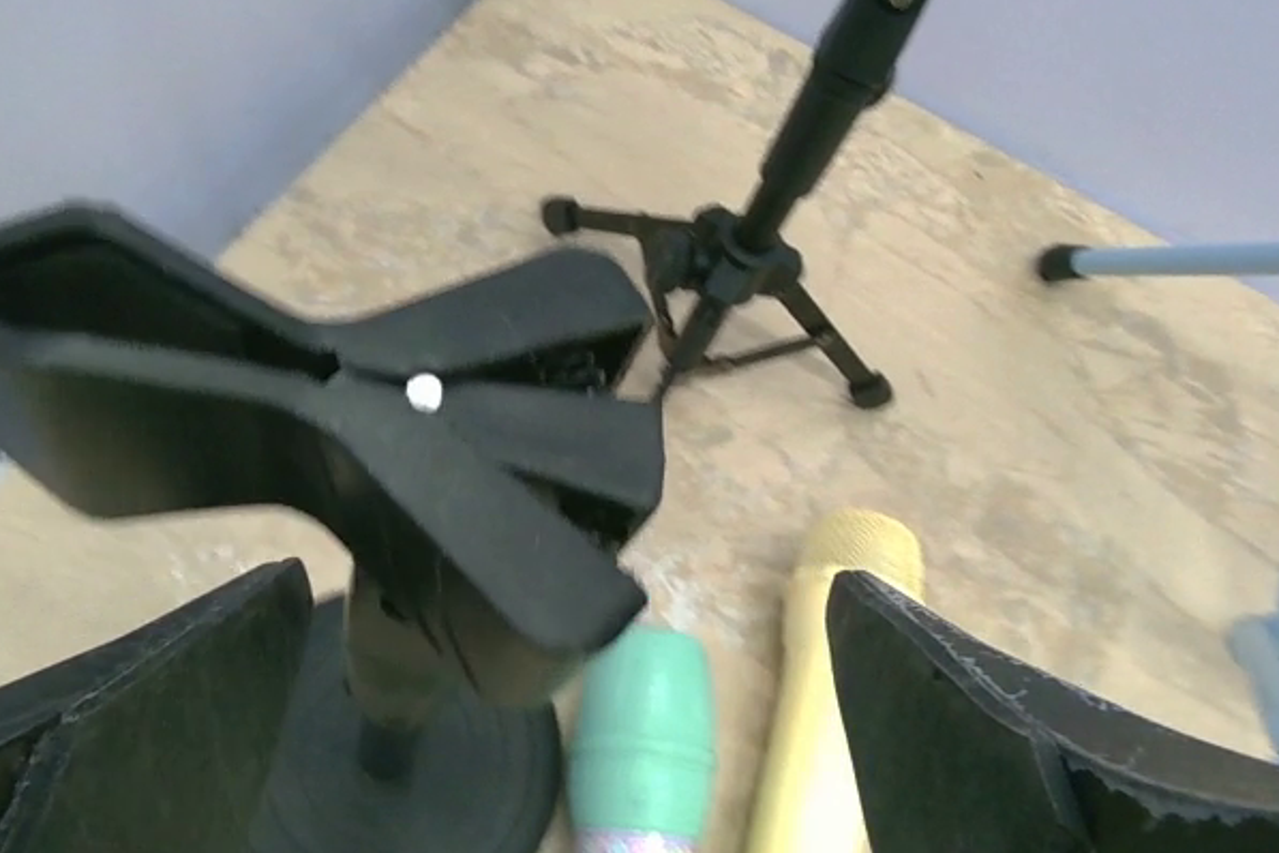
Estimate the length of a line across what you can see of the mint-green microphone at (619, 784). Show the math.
Actual span ≈ 4.2 cm
Edge pixels: (568, 784), (710, 784)
Apparent span = 710 - 568 = 142 px
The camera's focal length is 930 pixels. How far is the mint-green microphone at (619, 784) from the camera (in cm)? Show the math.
Depth = focal length · actual span / apparent span = 930 · 4.2 / 142 = 27.5 cm
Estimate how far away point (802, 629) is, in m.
0.32
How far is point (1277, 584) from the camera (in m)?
0.42
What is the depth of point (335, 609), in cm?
29.9
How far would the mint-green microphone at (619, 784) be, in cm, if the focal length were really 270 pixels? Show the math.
Depth = focal length · actual span / apparent span = 270 · 4.2 / 142 = 8.0 cm
